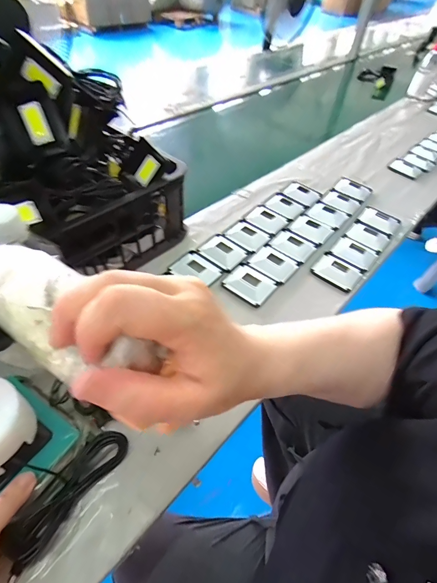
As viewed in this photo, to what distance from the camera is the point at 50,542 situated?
0.31m

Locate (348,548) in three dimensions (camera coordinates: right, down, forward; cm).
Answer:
(9.0, 17.9, 21.9)

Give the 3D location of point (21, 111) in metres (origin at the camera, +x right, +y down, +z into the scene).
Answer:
(-0.236, -0.216, 0.378)

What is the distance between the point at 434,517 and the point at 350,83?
1.83 meters

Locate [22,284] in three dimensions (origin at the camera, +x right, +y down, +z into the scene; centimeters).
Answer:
(-11.3, -0.4, 18.2)

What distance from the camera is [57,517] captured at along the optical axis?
31.5cm

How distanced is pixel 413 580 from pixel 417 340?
0.551ft

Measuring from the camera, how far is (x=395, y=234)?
25.93 inches

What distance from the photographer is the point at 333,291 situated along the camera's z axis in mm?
549

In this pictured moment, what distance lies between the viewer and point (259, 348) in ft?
0.66

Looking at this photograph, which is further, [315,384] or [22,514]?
[22,514]

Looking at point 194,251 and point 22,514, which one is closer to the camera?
point 22,514

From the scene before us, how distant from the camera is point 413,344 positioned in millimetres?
275

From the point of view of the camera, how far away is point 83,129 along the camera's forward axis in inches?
18.47

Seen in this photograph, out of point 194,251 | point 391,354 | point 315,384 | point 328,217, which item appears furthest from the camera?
point 328,217

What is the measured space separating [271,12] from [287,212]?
166.4cm

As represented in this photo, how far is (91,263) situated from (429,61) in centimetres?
141.9

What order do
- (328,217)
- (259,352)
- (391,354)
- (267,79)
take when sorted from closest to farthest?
1. (259,352)
2. (391,354)
3. (328,217)
4. (267,79)

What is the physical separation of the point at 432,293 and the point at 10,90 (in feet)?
6.62

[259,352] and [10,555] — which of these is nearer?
[259,352]

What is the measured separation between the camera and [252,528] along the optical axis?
478 mm

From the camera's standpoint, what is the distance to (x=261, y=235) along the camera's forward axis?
1.994 feet

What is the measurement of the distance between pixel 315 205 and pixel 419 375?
0.52m
